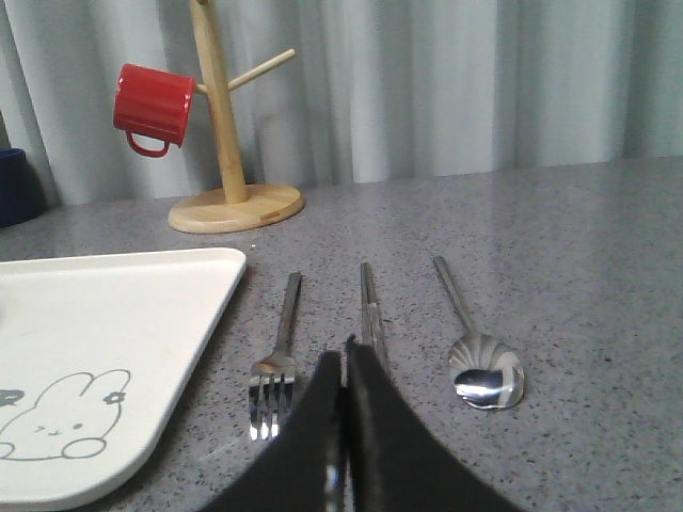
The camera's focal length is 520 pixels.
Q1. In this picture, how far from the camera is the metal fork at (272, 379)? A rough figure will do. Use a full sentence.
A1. The metal fork at (272, 379) is at a depth of 27 centimetres.

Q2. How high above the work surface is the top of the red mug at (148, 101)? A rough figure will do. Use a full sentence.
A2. Measured up from the work surface, the highest point of the red mug at (148, 101) is at 16 centimetres.

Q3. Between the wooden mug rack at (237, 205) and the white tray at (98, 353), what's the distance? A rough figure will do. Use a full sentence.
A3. The distance separating the wooden mug rack at (237, 205) and the white tray at (98, 353) is roughly 27 centimetres.

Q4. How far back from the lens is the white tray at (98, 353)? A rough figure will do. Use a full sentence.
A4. Measured from the camera, the white tray at (98, 353) is 33 centimetres away.

